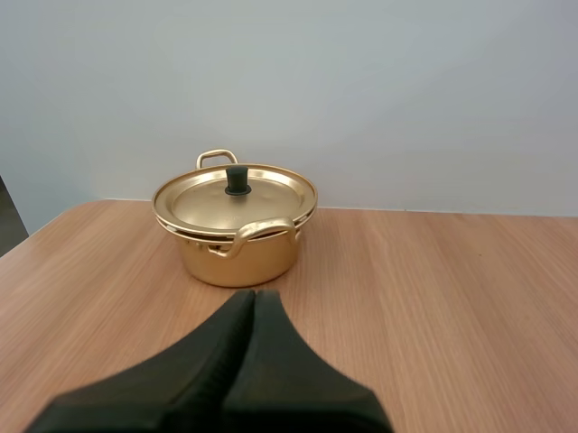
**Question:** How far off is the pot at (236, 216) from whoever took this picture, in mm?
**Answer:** 322 mm

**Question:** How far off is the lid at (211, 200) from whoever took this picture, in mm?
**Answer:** 354 mm

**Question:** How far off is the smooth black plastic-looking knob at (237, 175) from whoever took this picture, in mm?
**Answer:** 356 mm

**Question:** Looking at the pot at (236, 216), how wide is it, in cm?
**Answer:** 15.8 cm

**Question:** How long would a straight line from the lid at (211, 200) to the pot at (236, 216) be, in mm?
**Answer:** 46 mm

